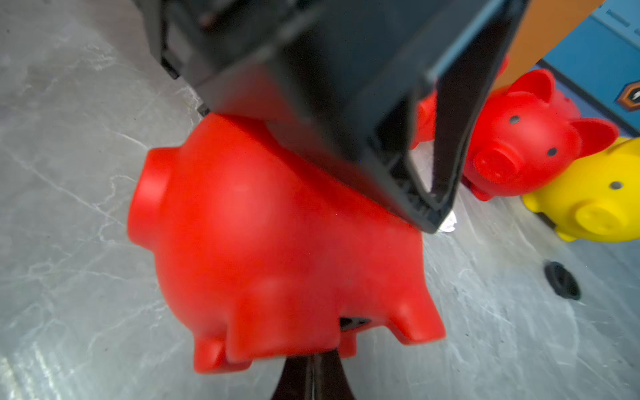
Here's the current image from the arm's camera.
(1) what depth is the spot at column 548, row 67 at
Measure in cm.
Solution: It's 39.0 cm away.
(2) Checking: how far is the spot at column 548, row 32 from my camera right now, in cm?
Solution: I'd estimate 36.8 cm.
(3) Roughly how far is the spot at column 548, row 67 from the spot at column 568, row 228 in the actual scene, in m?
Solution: Approximately 0.301 m.
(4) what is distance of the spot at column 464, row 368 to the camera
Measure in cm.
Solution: Depth: 15.8 cm.
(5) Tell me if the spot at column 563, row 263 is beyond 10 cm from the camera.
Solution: Yes
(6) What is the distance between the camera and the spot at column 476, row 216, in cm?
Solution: Its depth is about 24.4 cm.
